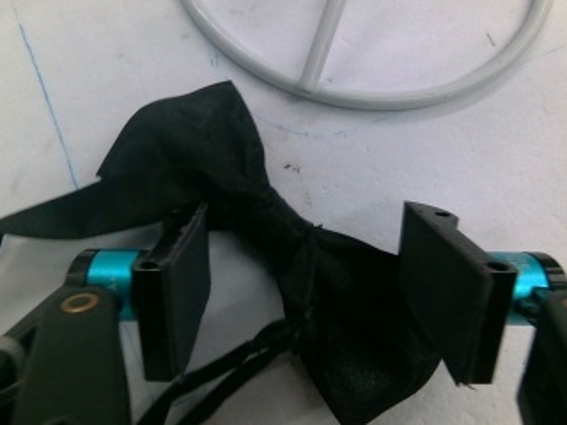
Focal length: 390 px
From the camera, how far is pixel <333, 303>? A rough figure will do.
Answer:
I'd estimate 90 mm.
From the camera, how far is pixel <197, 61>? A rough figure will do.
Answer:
I'd estimate 123 mm.
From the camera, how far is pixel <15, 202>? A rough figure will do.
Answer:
I'd estimate 108 mm.
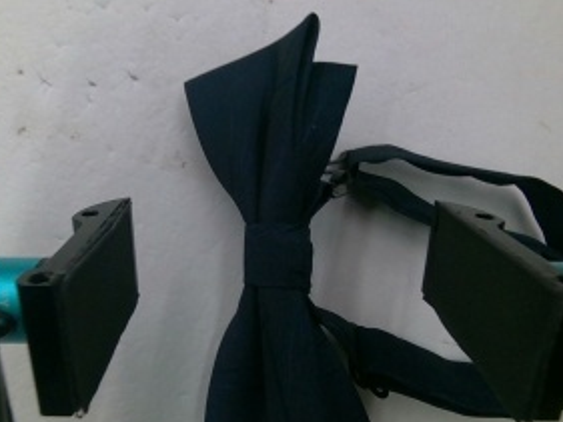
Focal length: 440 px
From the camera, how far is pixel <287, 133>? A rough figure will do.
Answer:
I'd estimate 112 mm.
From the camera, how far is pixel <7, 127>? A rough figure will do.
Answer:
I'd estimate 135 mm.
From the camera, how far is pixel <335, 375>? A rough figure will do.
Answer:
I'd estimate 106 mm.
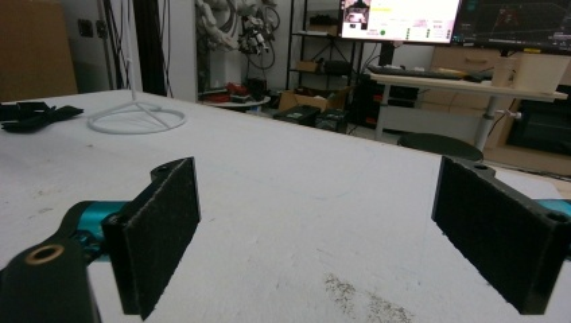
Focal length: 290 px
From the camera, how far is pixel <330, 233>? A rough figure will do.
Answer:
I'd estimate 221 mm.
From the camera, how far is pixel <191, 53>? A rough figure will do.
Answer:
I'd estimate 2099 mm.
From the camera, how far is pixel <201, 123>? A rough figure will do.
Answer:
I'd estimate 466 mm.
